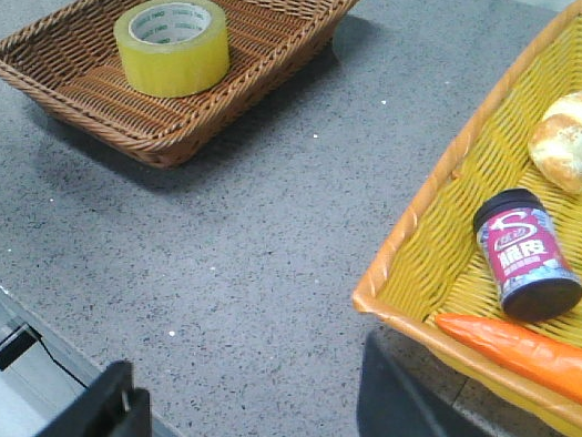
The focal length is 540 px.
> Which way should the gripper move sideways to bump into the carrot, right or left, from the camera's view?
right
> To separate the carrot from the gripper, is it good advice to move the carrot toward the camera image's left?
no
